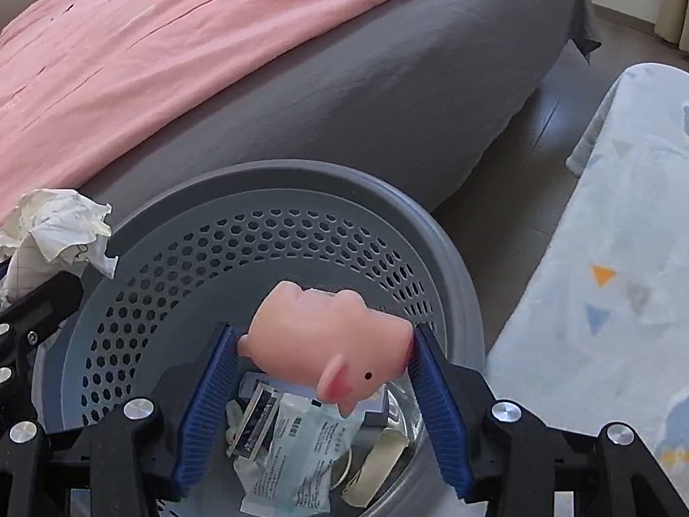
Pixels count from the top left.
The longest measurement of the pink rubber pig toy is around 4 centimeters.
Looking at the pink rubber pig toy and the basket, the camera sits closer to the pink rubber pig toy.
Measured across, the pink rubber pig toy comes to 3 centimeters.
